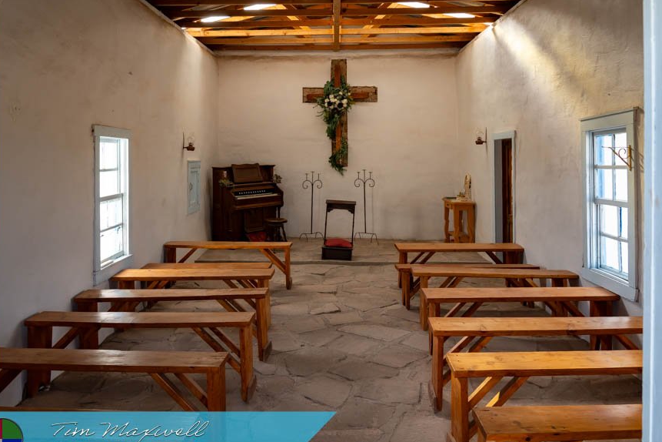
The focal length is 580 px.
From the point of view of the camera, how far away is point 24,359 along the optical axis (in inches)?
121

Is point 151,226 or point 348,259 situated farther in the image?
point 348,259

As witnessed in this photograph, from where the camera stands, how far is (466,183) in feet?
31.3

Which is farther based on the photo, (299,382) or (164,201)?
(164,201)

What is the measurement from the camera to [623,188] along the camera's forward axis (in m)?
4.66

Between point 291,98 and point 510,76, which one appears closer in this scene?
point 510,76

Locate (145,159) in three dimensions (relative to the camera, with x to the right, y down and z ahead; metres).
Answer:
(-2.05, -0.68, 6.46)

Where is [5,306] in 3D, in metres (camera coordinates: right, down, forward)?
(-2.07, 0.54, 3.72)

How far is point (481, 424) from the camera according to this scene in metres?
2.27

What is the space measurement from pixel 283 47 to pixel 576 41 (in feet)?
19.8

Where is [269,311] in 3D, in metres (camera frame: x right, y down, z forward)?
(-0.57, 0.83, 5.33)

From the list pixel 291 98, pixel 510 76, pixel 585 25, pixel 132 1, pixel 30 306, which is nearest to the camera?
pixel 30 306

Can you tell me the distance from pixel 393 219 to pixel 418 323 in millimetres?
5175

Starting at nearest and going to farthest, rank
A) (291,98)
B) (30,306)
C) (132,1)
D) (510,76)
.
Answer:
(30,306)
(132,1)
(510,76)
(291,98)

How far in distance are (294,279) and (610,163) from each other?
401 centimetres

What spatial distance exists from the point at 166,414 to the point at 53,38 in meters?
3.14

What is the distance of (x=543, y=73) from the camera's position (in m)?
6.10

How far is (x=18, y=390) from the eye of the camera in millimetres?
3831

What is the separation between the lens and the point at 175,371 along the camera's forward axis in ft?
9.66

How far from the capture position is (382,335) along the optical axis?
5.15 meters

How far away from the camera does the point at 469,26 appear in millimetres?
8603

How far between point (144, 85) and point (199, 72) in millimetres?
2756

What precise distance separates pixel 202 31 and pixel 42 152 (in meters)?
4.99
